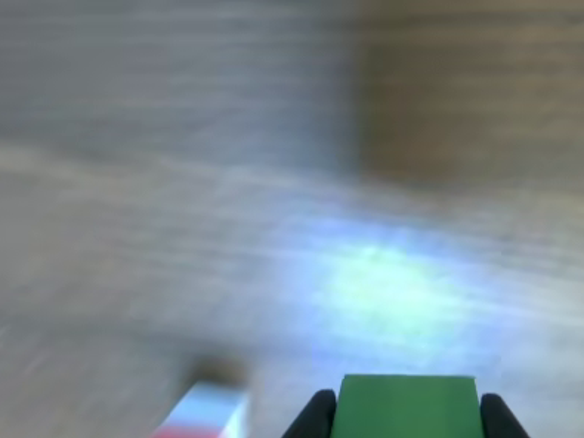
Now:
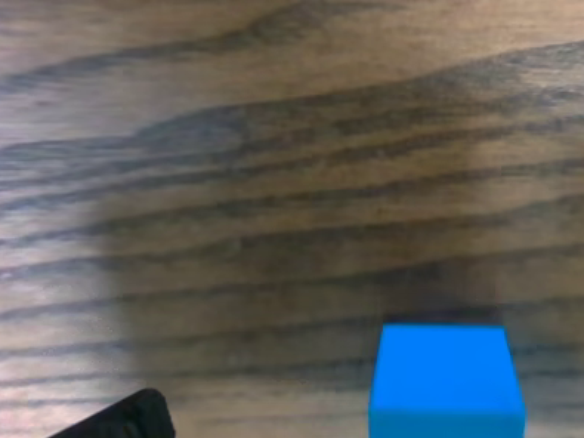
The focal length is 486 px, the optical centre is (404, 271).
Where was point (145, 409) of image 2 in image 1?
on the gripper
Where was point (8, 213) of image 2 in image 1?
out of view
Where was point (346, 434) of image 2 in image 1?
out of view
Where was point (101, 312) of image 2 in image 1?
out of view
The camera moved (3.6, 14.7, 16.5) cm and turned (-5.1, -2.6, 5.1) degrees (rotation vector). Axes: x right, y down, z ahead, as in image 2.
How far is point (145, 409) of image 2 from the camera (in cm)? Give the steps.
In image 1: it moves with the camera, so can't triangulate
Depth by eye ~ 9.0 cm
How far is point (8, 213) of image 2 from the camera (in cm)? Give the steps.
In image 1: out of view, so can't triangulate
Depth by eye ~ 9.4 cm
